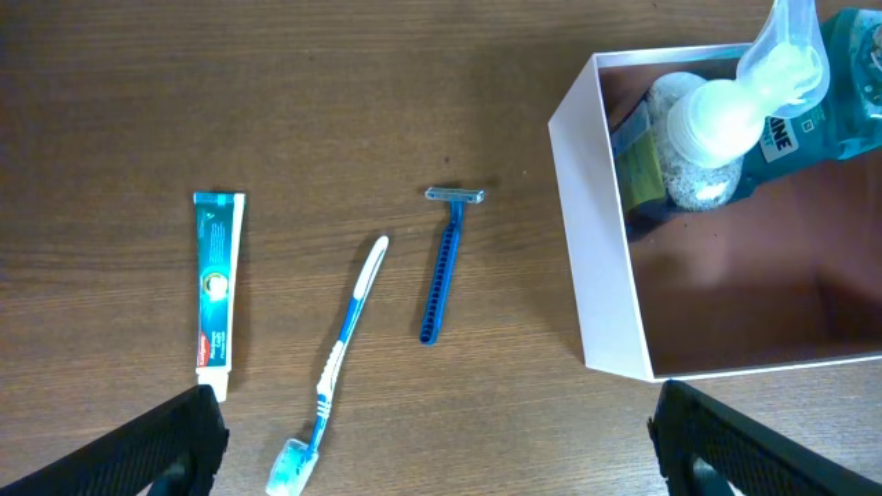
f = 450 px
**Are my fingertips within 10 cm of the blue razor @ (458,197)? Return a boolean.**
false

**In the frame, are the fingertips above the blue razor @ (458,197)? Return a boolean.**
false

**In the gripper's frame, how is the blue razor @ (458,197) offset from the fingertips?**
1.2 cm to the right / 3.9 cm down / 24.2 cm forward

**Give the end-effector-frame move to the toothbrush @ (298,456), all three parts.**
9.3 cm to the left / 17.7 cm down / 13.0 cm forward

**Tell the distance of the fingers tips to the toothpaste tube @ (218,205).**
around 28.2 cm

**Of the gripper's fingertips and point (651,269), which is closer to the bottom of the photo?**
the gripper's fingertips

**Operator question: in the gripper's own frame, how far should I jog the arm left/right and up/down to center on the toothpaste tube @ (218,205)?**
16.0 cm to the left / 4.0 cm down

